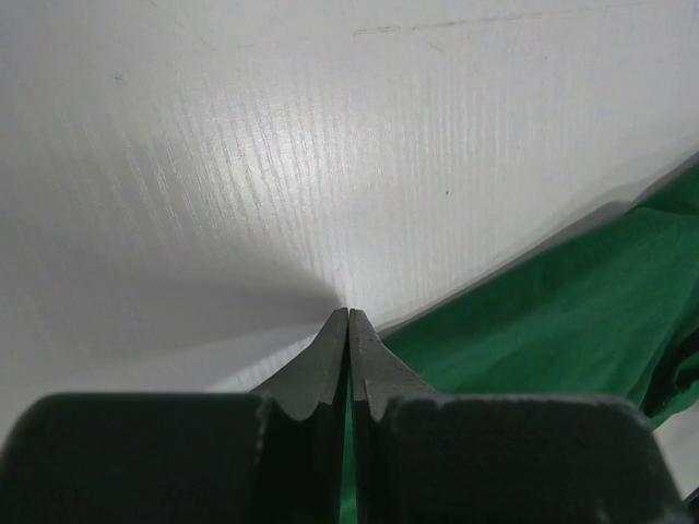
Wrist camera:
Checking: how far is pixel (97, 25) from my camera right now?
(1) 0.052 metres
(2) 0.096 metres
(2) 0.096 metres
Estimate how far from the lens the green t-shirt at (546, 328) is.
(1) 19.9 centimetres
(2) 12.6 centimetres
(1) 19.9 centimetres
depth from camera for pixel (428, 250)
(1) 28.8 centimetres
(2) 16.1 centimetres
(2) 16.1 centimetres
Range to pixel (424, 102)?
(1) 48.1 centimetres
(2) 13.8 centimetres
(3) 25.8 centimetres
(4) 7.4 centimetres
(2) 13.8 centimetres
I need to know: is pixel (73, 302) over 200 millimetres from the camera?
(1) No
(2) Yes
(1) No
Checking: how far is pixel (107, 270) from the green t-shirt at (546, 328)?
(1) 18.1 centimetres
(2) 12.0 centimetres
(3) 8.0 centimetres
(1) 18.1 centimetres
